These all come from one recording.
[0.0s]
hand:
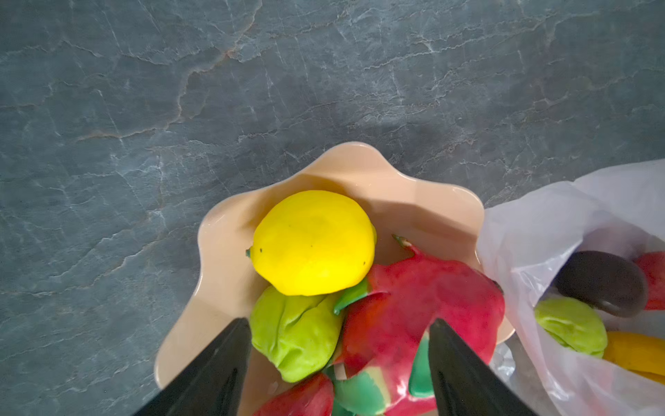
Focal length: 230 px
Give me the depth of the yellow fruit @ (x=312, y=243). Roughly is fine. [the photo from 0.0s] Somewhere near 14 cm.
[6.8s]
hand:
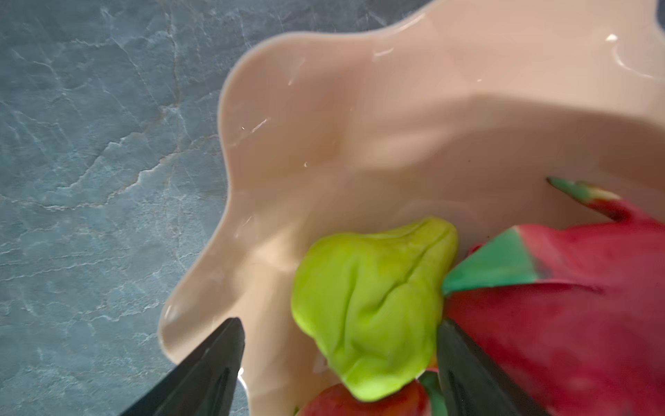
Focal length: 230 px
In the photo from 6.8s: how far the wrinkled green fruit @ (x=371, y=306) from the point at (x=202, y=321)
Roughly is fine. Looks like 7 cm.
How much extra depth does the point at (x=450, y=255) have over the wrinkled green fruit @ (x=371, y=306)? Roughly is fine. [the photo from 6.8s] 2 cm farther.
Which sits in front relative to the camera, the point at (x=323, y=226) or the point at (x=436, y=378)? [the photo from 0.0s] The point at (x=436, y=378) is nearer the lens.
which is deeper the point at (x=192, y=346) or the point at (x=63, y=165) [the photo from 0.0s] It's the point at (x=63, y=165).
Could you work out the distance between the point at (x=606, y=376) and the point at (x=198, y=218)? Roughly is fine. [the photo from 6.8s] Roughly 19 cm.
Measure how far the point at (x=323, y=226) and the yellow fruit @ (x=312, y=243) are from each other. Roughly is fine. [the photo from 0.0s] Approximately 1 cm.
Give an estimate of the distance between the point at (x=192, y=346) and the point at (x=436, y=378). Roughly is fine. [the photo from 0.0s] My estimate is 16 cm.
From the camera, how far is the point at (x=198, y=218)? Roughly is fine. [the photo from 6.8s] 15 cm or so.
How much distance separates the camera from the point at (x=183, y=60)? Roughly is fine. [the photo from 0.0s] About 19 cm.
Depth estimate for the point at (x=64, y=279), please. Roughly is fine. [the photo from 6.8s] That's 17 cm.
